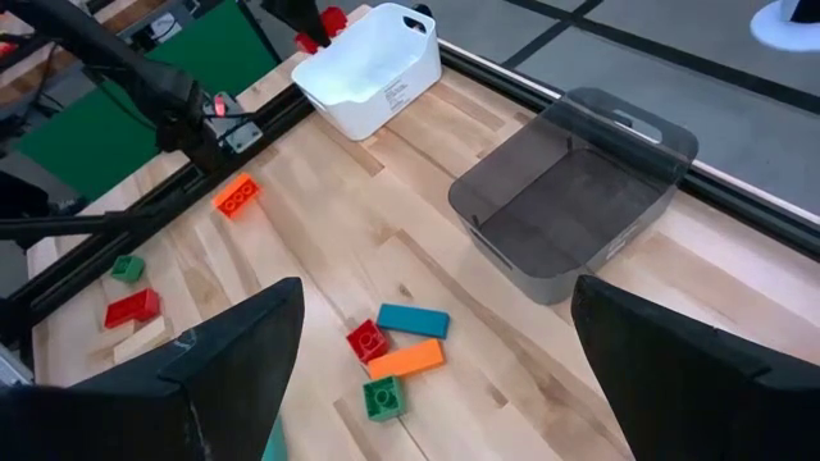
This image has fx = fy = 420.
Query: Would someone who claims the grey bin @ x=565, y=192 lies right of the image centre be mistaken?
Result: No.
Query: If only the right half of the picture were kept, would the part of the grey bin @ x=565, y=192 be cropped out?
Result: No.
